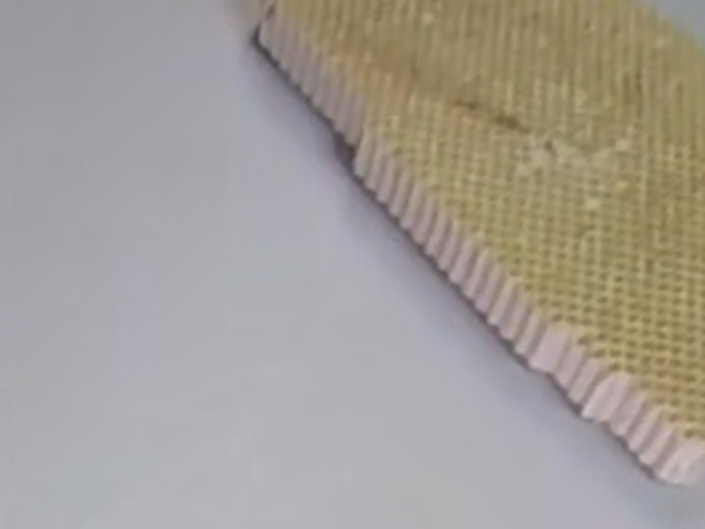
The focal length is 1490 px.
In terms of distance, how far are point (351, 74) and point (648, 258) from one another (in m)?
0.040

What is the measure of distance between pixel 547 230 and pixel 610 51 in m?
0.029

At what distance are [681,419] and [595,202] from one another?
1.06 inches

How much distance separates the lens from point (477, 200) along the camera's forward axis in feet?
0.549

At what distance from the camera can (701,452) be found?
15.7 cm

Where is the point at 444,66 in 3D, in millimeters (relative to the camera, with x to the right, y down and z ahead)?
(11, -23, 177)

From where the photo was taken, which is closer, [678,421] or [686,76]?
[678,421]

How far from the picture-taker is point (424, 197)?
0.168 m

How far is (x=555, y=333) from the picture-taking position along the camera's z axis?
0.162 meters

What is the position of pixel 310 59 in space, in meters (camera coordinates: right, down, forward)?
(-0.005, -0.025, 0.180)

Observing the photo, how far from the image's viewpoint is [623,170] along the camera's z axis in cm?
17.4

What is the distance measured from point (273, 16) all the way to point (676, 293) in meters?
0.059

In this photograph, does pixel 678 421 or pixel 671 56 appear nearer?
pixel 678 421

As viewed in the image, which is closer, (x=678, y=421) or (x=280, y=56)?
(x=678, y=421)

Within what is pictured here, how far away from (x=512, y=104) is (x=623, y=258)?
0.90 inches

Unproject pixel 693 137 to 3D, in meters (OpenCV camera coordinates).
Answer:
(0.039, -0.015, 0.177)

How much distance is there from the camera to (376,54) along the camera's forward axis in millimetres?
177

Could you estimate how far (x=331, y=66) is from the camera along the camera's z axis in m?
0.178

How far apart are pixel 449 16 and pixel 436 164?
2.3cm

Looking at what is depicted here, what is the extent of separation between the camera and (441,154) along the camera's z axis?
170 mm

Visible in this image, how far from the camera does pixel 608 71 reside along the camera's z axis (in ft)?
0.595
